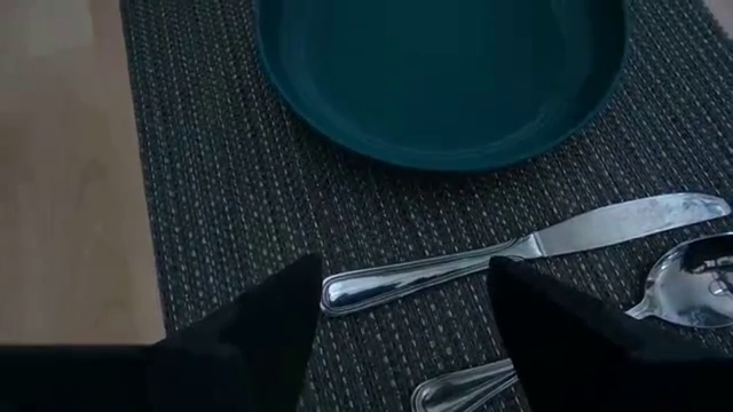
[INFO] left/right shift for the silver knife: left: 0.6 inches
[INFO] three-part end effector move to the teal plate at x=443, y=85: right: 1.3 inches; up: 1.8 inches; forward: 5.4 inches
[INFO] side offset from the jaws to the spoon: right: 5.4 inches
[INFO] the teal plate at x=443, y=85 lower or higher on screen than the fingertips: higher
